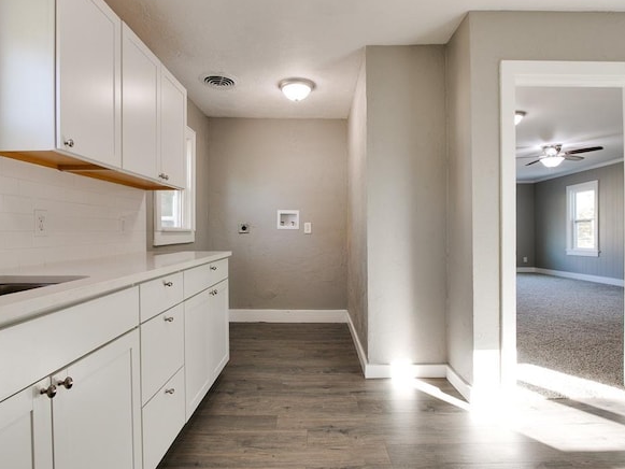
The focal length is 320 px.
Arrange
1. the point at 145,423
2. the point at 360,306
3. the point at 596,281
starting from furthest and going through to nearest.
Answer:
the point at 596,281, the point at 360,306, the point at 145,423

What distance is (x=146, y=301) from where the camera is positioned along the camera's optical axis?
1.30 m

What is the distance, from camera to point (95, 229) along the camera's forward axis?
6.40 ft

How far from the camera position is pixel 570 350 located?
9.06 ft

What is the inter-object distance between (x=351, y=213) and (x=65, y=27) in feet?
8.75

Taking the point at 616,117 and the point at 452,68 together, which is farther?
the point at 616,117

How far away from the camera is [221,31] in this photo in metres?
2.21

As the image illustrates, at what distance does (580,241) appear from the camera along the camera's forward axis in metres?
7.34

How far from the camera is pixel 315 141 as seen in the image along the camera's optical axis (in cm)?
386

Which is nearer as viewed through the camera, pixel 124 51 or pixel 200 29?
pixel 124 51

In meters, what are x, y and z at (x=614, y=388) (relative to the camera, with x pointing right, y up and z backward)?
(1.98, -1.01, -2.07)

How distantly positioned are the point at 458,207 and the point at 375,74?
44.9 inches

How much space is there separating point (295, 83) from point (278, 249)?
6.10 ft

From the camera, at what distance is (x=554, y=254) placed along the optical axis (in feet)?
26.6

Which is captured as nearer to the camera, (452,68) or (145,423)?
(145,423)

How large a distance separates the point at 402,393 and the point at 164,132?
2.34m

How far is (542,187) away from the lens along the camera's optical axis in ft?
27.5

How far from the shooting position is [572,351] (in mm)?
2735

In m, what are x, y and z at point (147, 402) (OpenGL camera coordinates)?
(-0.64, -0.65, -1.29)

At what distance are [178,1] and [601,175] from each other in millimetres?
8359

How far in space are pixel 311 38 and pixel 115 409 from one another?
236 centimetres

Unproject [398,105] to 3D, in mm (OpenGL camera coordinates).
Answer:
(636, 949, -2348)

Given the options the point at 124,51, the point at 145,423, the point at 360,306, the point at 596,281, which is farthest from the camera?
the point at 596,281
